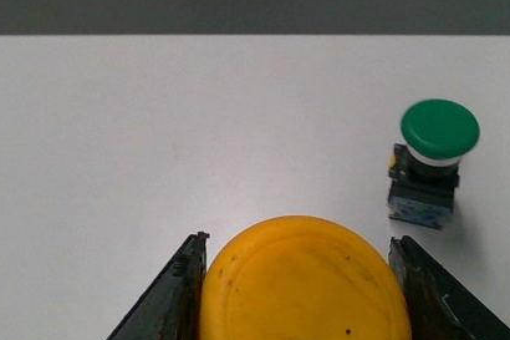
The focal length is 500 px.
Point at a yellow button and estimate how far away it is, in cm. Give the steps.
Pixel: (304, 324)
Endpoints: (199, 325), (409, 325)
Span in pixels = 409 - 199 = 210 px
Physical span ≈ 3.5 cm
Distance = focal length × physical span / span in pixels = 500 × 3.5 / 210 = 8.3 cm
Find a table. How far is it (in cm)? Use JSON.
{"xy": [34, 147], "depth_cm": 36.7}
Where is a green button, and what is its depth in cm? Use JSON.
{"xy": [433, 163], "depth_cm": 24.8}
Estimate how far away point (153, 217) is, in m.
0.315
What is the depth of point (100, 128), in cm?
37.2
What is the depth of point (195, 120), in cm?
36.7
